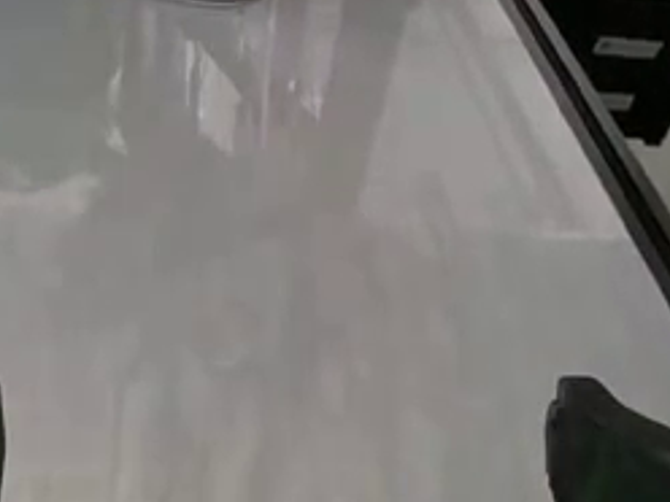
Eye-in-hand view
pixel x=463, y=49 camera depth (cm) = 36.0
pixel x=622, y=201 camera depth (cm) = 30.2
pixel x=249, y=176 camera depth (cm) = 27.6
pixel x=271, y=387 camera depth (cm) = 21.6
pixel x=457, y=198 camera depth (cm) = 28.7
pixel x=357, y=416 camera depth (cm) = 21.5
